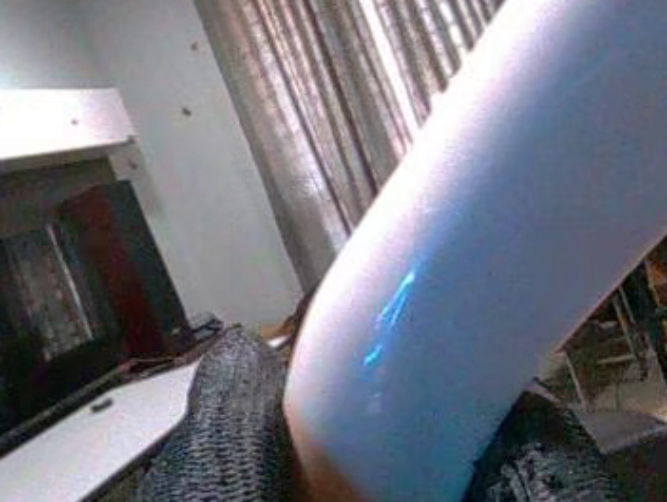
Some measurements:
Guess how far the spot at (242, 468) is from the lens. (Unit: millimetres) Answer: 68
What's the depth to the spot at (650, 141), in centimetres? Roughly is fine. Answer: 7
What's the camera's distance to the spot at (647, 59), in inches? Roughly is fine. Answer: 3
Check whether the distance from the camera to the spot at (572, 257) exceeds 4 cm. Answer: Yes
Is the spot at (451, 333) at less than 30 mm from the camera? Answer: No
